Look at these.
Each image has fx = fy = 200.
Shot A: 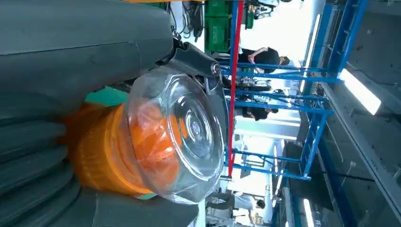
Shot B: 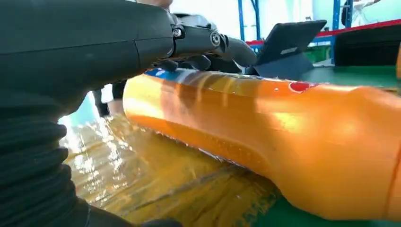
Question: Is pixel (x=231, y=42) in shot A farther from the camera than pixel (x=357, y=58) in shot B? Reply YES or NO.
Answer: YES

